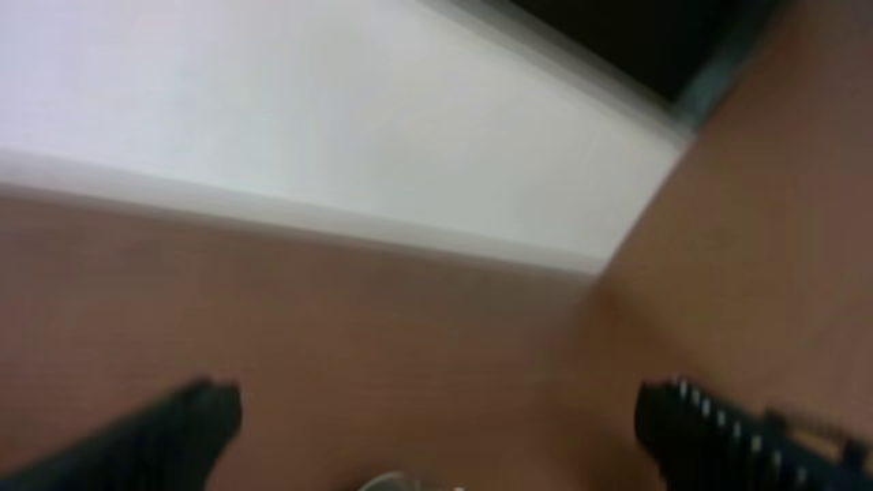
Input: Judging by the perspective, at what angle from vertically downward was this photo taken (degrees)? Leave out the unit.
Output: 65
